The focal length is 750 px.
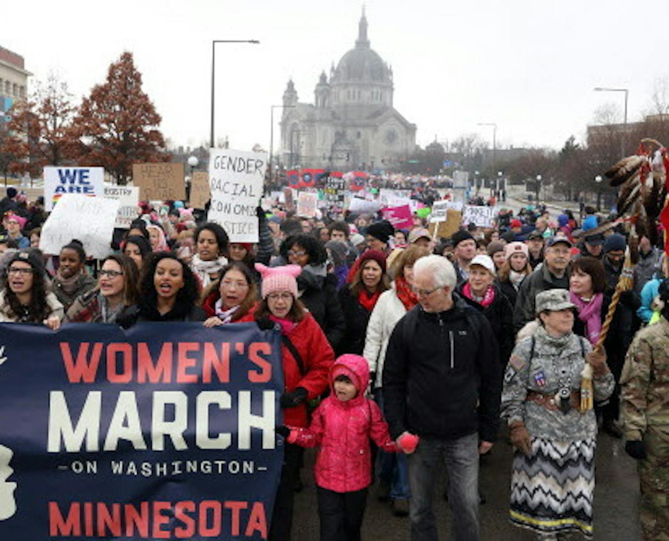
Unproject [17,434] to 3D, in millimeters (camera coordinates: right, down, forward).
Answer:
(-1761, 907, 4180)

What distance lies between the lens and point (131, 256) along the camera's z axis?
20.6 ft

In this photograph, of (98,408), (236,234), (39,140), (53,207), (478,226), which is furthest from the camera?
(39,140)

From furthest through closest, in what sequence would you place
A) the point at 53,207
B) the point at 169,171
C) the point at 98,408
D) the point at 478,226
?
the point at 478,226 > the point at 169,171 > the point at 53,207 > the point at 98,408

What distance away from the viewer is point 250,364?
435 cm

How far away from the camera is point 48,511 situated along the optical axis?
4121 millimetres

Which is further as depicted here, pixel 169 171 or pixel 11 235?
pixel 169 171

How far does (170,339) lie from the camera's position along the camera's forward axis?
172 inches

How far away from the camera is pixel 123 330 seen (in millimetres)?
4355

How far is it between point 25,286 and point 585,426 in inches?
143

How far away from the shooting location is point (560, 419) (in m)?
4.44

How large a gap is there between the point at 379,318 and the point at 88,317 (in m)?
2.00

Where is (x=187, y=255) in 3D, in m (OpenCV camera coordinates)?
(-1.48, -0.15, 7.56)

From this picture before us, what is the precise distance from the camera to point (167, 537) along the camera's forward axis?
13.7 feet

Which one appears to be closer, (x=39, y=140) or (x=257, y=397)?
(x=257, y=397)

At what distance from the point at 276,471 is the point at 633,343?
223 cm

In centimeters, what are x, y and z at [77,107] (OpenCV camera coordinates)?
(-1276, -809, 3738)

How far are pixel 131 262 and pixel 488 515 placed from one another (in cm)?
304

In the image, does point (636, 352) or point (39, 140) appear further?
point (39, 140)

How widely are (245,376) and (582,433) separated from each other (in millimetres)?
2019

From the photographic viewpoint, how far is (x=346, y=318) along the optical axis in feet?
18.8

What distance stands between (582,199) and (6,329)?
152 ft

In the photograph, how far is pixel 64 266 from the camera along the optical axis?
5.76 meters
